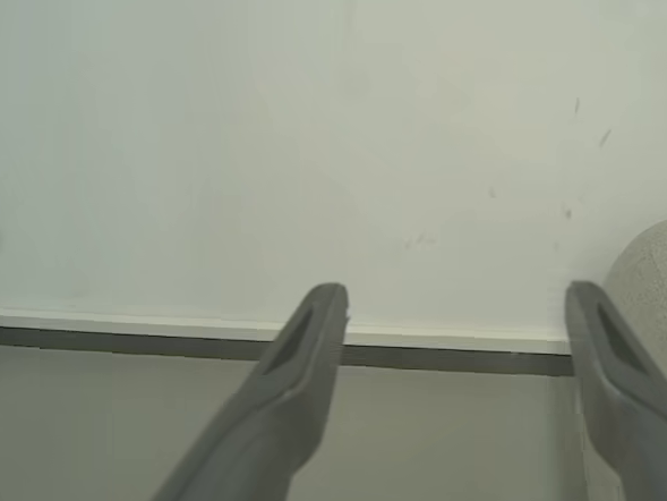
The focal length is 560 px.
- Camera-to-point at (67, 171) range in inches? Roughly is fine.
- 31 inches
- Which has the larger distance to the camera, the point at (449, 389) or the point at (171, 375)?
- The point at (171, 375)
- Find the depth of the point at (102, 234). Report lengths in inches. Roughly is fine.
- 32 inches
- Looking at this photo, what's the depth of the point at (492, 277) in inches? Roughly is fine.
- 26 inches
